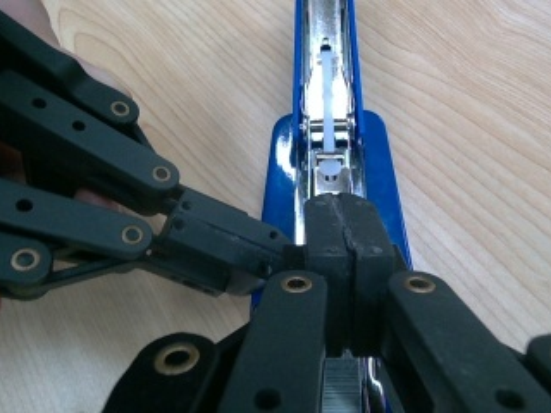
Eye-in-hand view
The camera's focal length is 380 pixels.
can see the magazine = yes
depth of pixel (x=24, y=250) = 8.4 cm
